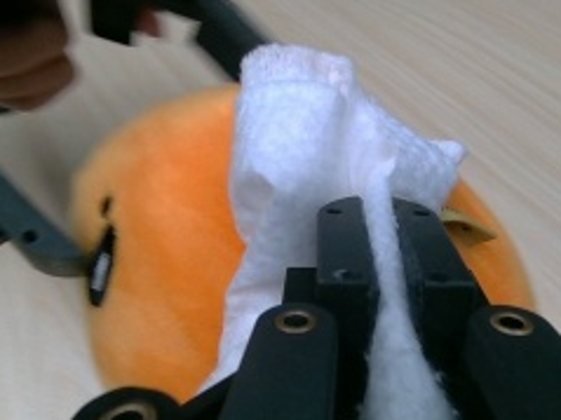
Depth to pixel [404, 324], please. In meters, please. roughly 0.08 meters
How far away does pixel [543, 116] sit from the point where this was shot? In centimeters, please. roughly 29 centimeters
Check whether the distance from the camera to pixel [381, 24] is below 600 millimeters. yes
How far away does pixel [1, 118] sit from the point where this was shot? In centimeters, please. roughly 32 centimeters
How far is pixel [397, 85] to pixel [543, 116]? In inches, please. roughly 3 inches
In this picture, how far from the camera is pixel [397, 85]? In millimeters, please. roughly 313 millimeters
